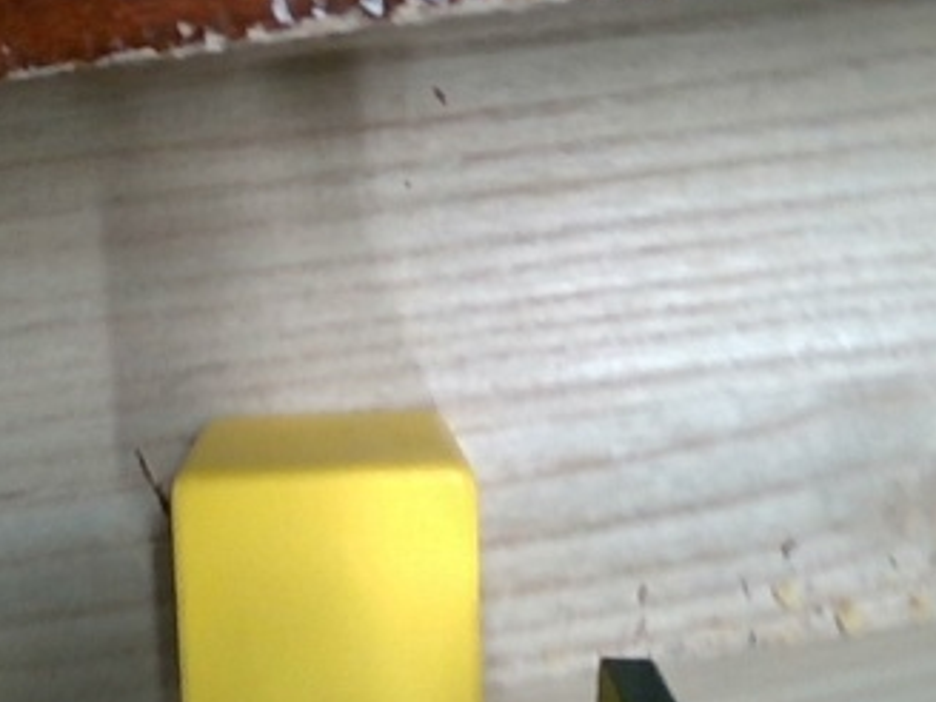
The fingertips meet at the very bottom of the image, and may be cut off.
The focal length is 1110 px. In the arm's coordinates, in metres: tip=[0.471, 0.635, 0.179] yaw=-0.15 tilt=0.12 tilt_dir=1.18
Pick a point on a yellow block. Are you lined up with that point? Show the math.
Yellow block: pixel (326, 535)
Where the gripper would land: (284, 655)
Offset right in the image ≈ 0.007 m
Offset up in the image ≈ 0.019 m
Image right, in the arm's axes = (cos(yaw), sin(yaw)) = (cos(-0.15), sin(-0.15)) = (0.989, -0.149)
Image up, in the arm's axes = (-sin(yaw), cos(yaw)) = (0.149, 0.989)
Move = offset right × image right + offset up × image up = 0.007 × (0.989, -0.149) + 0.019 × (0.149, 0.989) = (0.010, 0.018) m
Target = tip + move = (0.471, 0.635) + (0.010, 0.018) = (0.481, 0.653) m
Length of the move = √(0.010² + 0.018²) = 0.021 m
Lined up (within 0.02 m)? 0.021 ≥ 0.02, so no
